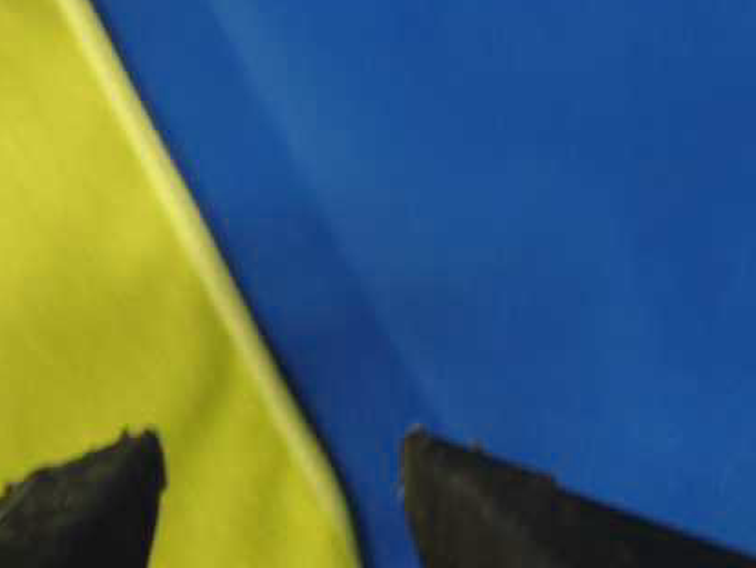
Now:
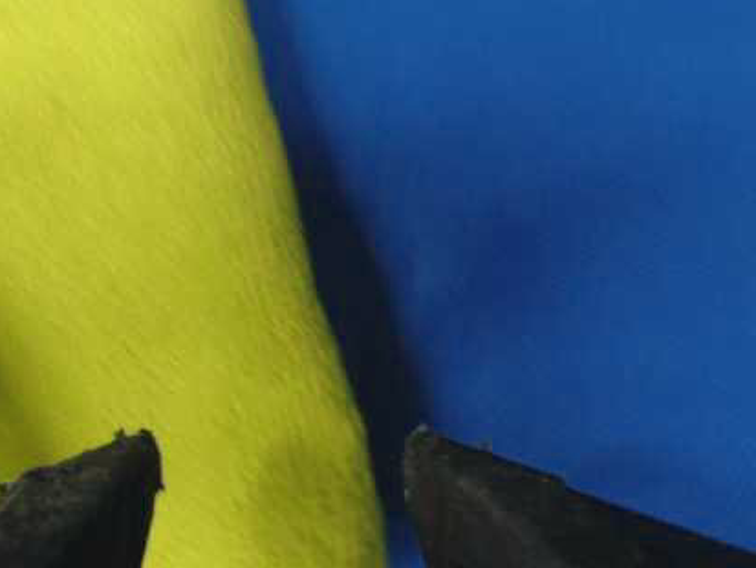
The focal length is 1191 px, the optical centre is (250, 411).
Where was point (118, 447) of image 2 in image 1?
on the gripper
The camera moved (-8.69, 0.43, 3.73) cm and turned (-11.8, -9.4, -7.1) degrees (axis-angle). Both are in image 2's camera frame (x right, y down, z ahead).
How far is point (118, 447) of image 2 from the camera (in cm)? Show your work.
Match in image 1: it moves with the camera, so can't triangulate
Depth ≈ 14.1 cm
